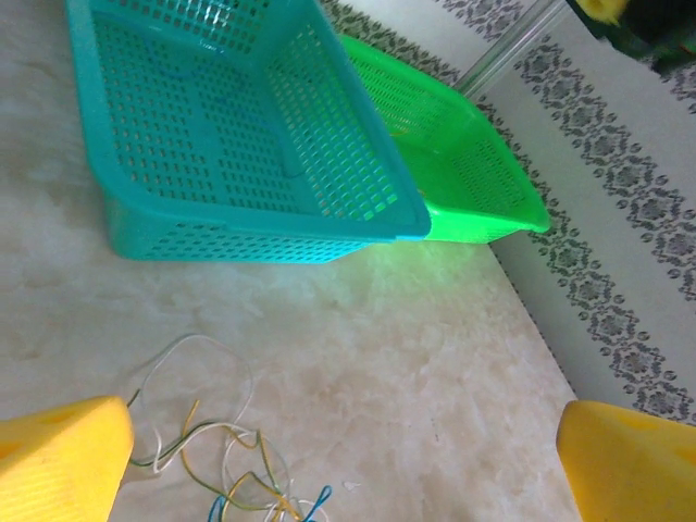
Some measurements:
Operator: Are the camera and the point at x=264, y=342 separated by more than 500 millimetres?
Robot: no
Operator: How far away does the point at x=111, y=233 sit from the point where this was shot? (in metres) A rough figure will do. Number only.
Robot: 0.28
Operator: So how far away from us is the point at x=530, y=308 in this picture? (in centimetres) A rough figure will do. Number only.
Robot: 72
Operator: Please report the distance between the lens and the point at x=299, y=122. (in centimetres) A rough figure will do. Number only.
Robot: 47
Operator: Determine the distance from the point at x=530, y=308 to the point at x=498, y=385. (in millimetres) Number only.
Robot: 275
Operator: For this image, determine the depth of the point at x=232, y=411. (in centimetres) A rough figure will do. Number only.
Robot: 28
